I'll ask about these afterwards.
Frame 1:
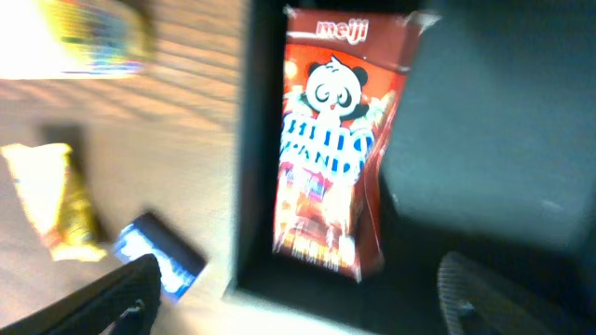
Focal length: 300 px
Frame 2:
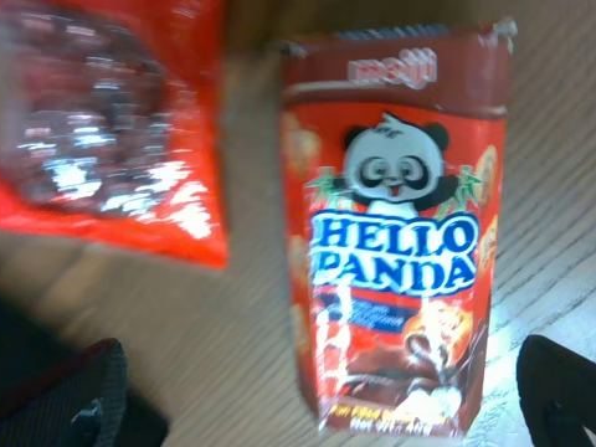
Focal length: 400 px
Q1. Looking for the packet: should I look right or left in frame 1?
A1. left

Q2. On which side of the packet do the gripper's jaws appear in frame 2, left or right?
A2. right

